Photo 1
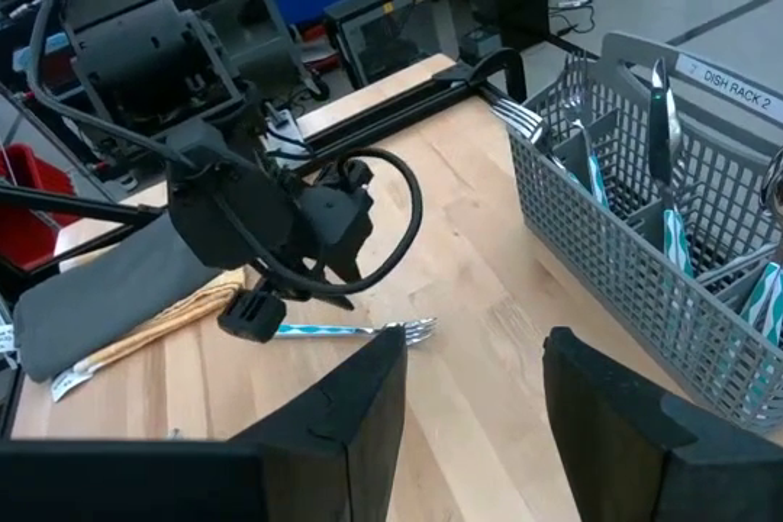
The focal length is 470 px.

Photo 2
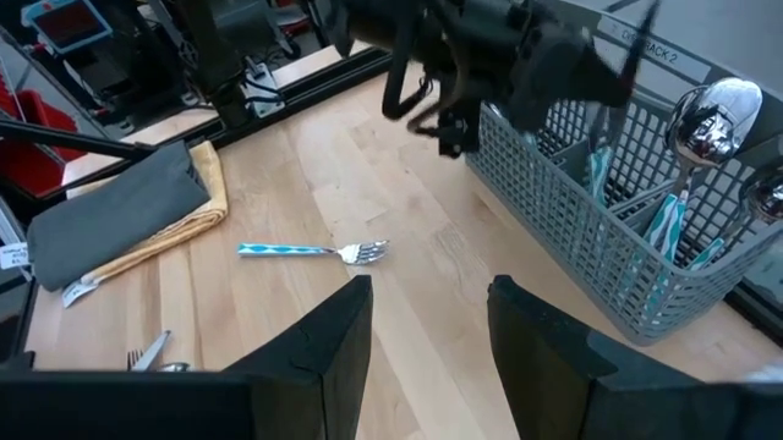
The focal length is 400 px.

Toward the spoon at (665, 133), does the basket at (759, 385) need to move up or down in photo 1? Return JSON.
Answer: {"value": "up"}
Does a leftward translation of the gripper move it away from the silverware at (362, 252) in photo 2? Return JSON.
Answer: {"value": false}
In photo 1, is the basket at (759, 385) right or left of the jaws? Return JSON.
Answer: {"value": "right"}
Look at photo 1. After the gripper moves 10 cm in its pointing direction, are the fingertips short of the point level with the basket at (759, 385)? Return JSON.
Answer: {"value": true}
